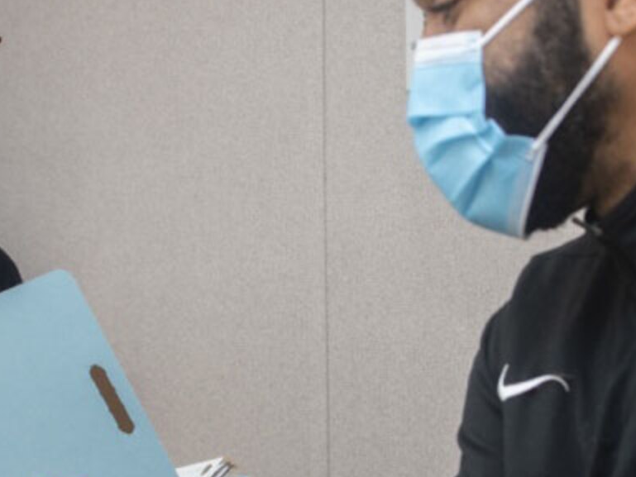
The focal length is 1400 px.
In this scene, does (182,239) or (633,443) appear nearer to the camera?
(633,443)

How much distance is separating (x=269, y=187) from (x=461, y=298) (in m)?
0.37

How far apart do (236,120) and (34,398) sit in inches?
35.2

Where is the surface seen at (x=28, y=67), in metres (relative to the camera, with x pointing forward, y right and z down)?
(2.43, -0.50, -0.29)

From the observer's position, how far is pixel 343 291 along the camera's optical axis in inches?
81.3

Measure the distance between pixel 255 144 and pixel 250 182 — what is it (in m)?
0.06

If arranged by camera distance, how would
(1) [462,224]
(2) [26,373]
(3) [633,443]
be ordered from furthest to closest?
(1) [462,224] > (2) [26,373] > (3) [633,443]

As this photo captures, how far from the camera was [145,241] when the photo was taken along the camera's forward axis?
7.46ft

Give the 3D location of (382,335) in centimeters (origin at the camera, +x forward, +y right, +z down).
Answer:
(202, 9, 14)

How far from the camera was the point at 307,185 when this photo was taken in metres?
2.11

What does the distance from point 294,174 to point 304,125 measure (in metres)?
0.08

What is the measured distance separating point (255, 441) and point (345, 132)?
1.61 ft

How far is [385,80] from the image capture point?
6.69 feet

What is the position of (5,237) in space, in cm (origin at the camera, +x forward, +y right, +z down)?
(244, -55, 0)

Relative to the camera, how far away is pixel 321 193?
2096 mm

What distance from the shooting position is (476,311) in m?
1.94

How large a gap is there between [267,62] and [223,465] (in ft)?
2.74

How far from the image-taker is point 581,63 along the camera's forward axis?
89 centimetres

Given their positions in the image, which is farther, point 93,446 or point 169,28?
point 169,28

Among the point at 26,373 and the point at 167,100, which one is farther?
the point at 167,100

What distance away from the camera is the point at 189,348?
221 centimetres

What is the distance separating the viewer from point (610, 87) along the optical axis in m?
0.88

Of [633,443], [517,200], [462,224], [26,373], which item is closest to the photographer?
[633,443]
